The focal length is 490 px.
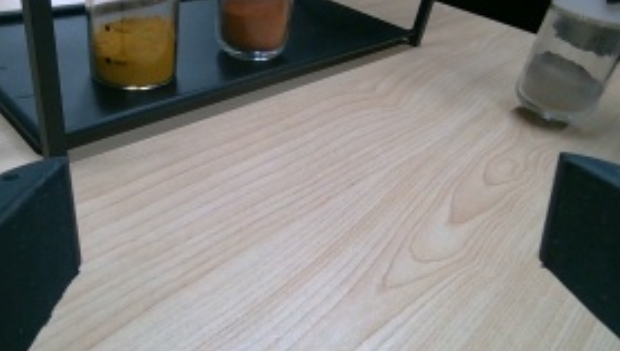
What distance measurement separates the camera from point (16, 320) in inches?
2.78

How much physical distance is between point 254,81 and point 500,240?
236 mm

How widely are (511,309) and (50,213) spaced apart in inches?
10.40

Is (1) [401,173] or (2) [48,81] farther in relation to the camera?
(1) [401,173]

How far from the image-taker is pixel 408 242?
12.29 inches

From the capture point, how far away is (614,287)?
90mm

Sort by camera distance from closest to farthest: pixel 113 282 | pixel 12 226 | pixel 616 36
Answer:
pixel 12 226 → pixel 113 282 → pixel 616 36

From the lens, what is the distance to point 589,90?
45.5cm

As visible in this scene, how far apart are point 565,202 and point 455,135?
0.357 m

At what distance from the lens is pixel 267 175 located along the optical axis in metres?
0.340

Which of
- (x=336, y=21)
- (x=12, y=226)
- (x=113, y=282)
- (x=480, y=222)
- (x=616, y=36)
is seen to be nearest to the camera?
(x=12, y=226)

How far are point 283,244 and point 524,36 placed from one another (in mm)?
638

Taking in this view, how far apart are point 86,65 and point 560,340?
0.394 metres

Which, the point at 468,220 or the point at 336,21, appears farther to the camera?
the point at 336,21

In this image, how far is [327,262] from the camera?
0.283 meters

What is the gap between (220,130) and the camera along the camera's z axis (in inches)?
14.81

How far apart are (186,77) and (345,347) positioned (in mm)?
277

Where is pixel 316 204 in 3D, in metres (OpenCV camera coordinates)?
(0.004, 0.019, 0.324)

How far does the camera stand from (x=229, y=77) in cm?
43.5

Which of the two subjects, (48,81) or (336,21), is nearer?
(48,81)

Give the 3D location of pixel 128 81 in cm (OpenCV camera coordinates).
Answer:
(-14.9, -7.7, 38.2)

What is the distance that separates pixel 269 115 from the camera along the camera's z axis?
16.18 inches

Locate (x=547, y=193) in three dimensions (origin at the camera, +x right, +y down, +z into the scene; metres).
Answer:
(0.179, 0.013, 0.391)
